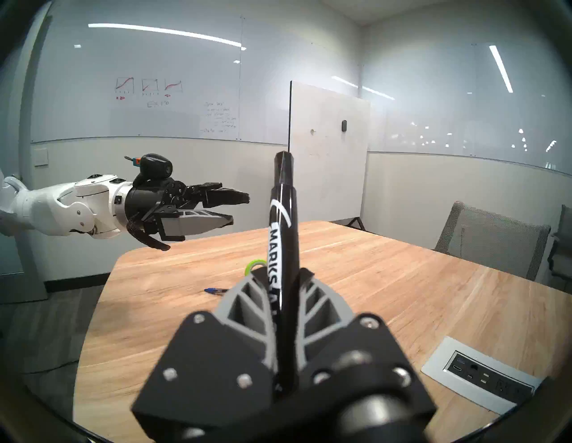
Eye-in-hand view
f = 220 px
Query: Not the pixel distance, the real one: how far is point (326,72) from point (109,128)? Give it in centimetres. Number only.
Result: 236.3
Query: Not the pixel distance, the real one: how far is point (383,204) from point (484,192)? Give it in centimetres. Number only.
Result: 116.0
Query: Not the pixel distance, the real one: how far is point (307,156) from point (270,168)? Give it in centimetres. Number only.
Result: 42.1
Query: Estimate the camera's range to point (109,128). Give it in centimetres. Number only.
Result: 147.2
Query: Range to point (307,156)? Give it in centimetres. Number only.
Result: 224.5
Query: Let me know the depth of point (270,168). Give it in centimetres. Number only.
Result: 236.1
